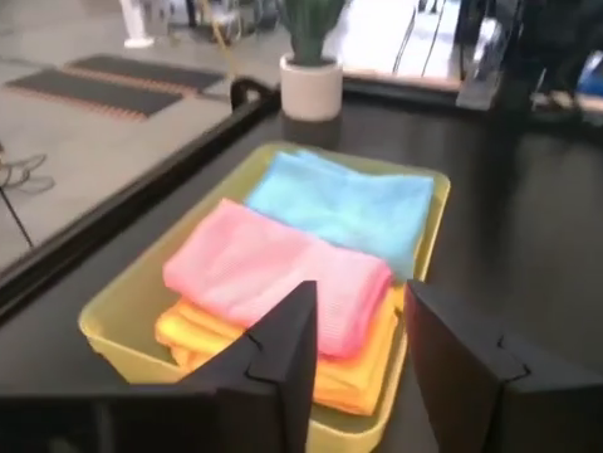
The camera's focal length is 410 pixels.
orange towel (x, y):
column 348, row 370
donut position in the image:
no donut visible
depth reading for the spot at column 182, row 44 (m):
4.18
